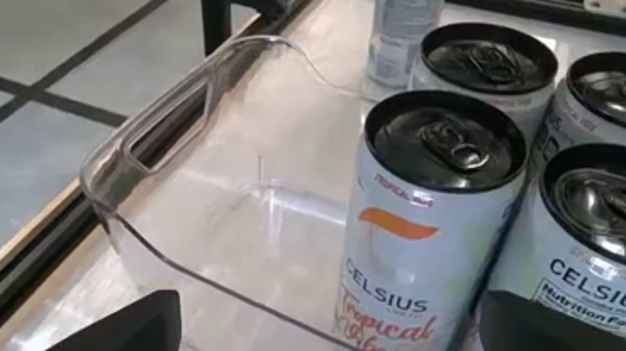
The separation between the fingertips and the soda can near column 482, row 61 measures 15.4 cm.
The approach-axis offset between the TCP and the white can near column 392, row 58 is 32.8 cm.
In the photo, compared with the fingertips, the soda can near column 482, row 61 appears higher.
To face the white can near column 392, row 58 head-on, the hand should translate 6.6 cm to the right and 3.0 cm up.
